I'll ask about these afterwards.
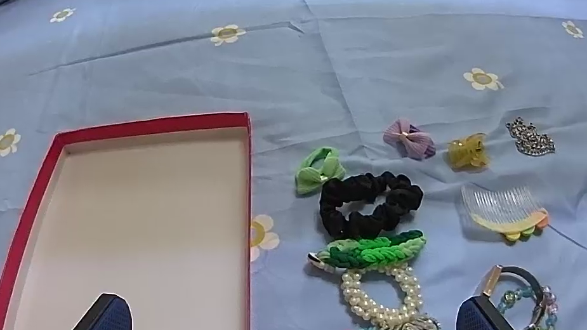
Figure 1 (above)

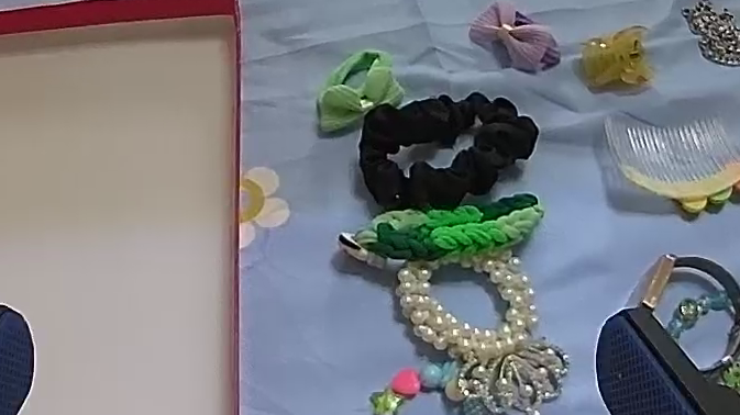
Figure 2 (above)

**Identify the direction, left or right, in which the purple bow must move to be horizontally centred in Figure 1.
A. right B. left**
B. left

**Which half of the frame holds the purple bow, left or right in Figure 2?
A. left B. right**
B. right

